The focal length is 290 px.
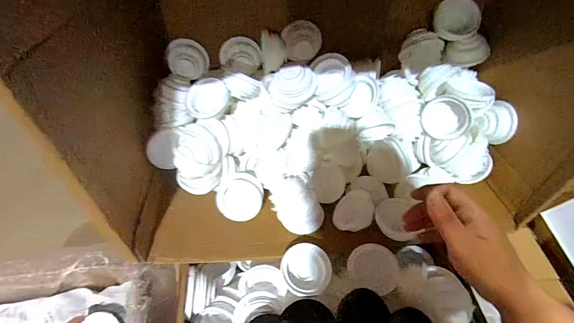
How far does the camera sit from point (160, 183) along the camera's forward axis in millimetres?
559

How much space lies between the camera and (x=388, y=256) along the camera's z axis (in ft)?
1.56

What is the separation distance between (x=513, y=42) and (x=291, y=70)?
395mm

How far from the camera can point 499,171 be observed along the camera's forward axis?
563mm

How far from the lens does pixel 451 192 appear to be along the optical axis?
0.29m

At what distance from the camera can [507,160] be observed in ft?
1.79

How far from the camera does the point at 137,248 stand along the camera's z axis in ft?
1.54

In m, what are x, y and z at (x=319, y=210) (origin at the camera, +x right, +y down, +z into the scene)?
(0.061, 0.093, 0.541)

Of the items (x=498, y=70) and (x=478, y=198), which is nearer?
(x=498, y=70)

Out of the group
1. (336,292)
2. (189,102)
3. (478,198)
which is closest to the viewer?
(336,292)

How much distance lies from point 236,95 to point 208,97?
52 mm

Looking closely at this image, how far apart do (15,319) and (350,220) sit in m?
0.62

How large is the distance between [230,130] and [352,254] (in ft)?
1.07

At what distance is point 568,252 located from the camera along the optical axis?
0.80m

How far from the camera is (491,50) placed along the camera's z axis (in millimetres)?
554

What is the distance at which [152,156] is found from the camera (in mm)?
539

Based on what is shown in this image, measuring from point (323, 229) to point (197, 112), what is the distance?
32.4cm

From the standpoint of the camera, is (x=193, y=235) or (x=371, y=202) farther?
(x=193, y=235)

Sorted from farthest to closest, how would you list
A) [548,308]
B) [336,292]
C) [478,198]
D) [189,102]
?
[478,198] > [189,102] > [336,292] > [548,308]

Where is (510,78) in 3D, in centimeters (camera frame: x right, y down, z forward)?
(41.1, -15.1, 52.4)

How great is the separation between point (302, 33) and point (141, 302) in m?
0.54

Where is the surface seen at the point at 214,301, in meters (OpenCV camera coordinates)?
(-0.126, 0.242, 0.495)
